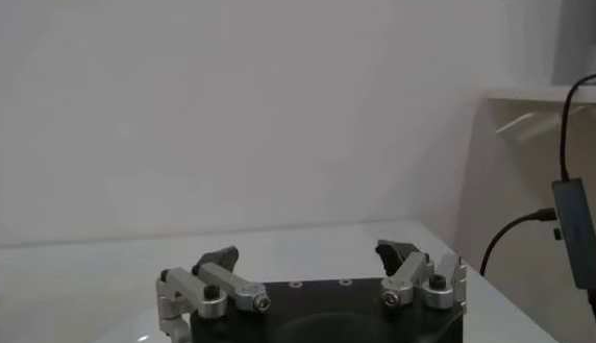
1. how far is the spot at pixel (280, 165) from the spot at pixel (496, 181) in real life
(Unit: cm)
Approximately 36.2 centimetres.
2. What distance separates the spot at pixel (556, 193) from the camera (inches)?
Maybe 14.9 inches.
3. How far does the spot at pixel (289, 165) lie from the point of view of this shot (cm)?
Approximately 56.5 centimetres.
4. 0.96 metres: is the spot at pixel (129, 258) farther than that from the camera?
No.
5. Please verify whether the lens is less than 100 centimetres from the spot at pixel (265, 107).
Yes.
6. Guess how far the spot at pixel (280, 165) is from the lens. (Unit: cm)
I'd say 56.3 centimetres.
